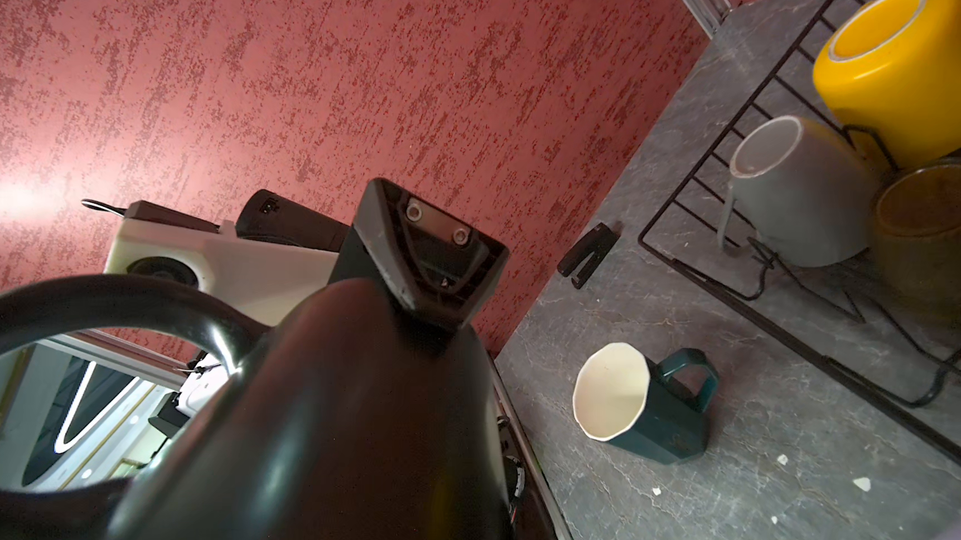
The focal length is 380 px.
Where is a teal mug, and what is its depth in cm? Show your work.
Pixel: (627, 385)
Edge pixels: (575, 386), (705, 411)
Span in the image = sqrt((705 - 575)^2 + (411 - 386)^2) = 132 px
Real span: about 11.7 cm
Distance from the camera = focal length * real span / span in the image = 380 * 11.7 / 132 = 33.7 cm
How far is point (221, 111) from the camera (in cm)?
55.6
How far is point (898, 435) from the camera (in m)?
0.257
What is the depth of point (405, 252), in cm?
12.2
